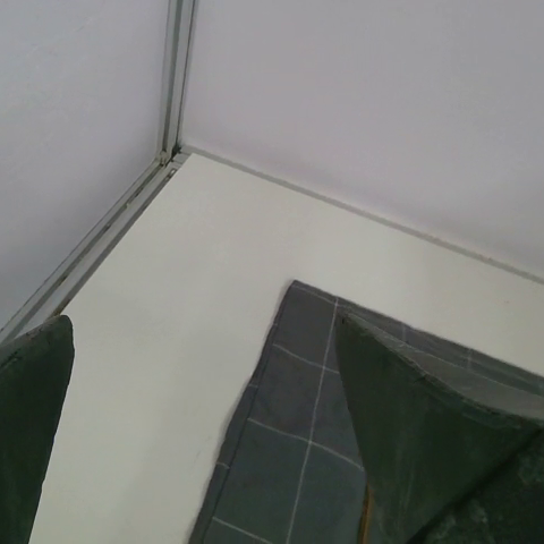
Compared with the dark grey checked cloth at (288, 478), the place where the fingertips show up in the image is higher.
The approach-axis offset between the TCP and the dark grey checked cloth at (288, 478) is 3.1 centimetres.
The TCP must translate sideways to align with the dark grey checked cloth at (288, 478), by 7.4 centimetres right.
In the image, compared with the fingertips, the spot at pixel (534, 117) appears higher.
